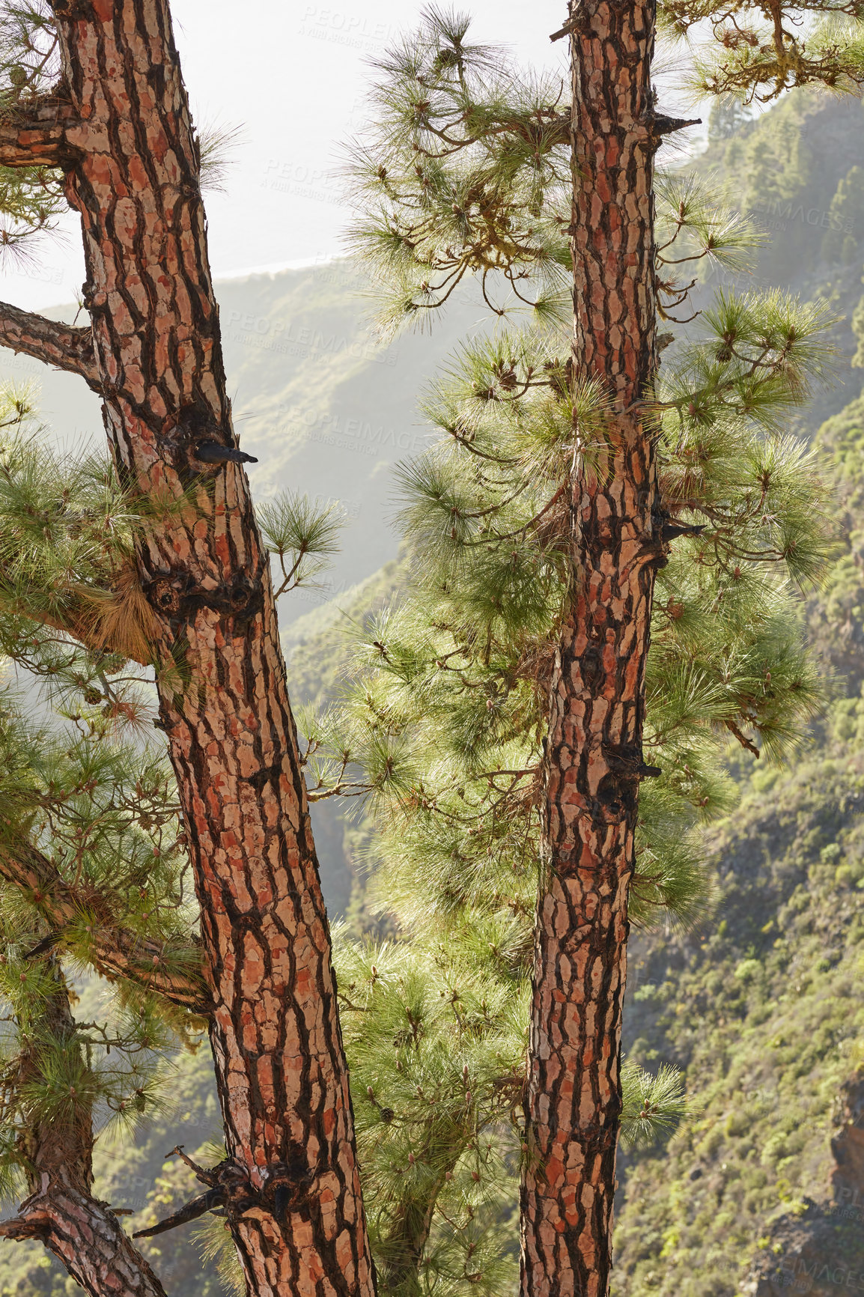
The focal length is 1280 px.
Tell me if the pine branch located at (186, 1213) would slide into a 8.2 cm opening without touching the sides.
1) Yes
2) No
1) Yes
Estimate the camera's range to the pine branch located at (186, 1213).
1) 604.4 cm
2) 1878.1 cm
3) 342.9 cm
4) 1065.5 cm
3) 342.9 cm
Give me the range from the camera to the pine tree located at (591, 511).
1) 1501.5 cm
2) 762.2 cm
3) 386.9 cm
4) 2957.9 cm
3) 386.9 cm
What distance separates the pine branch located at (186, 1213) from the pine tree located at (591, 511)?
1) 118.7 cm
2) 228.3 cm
2) 228.3 cm
